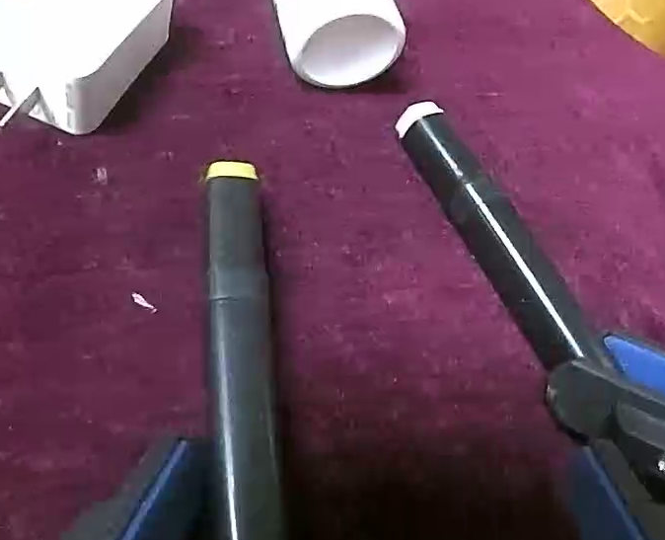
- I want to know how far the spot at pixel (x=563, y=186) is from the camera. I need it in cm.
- The depth is 19.3 cm.
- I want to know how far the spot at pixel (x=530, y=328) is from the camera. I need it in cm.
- The depth is 15.5 cm.
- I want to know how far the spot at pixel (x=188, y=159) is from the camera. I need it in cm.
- The depth is 15.6 cm.
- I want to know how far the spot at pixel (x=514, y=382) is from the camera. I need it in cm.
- The depth is 15.3 cm.
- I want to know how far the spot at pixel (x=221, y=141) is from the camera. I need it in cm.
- The depth is 16.1 cm.
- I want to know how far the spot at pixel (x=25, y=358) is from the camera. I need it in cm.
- The depth is 12.1 cm.
